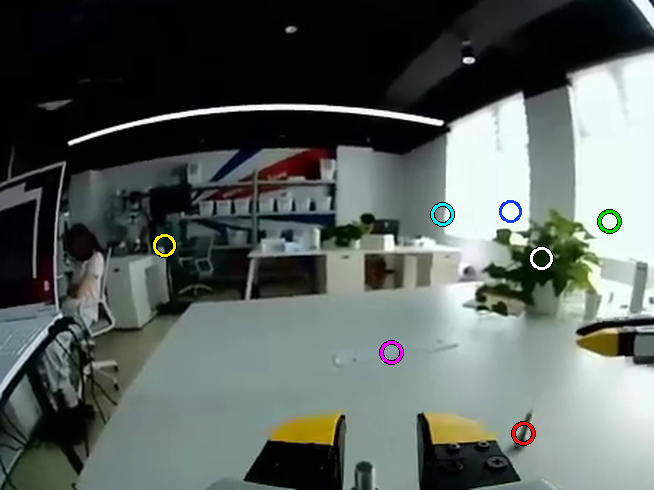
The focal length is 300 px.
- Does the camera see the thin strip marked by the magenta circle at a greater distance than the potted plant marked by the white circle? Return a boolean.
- False
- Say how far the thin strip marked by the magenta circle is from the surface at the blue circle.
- ~118.7 inches.
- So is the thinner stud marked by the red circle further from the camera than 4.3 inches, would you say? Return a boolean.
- True
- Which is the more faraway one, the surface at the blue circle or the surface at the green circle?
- The surface at the blue circle.
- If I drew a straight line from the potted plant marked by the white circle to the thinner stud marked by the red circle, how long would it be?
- ~26.2 inches.
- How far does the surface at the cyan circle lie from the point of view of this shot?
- ~168.2 inches.
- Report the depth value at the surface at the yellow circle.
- ~131.6 inches.
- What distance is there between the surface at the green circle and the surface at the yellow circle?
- ~183.4 inches.
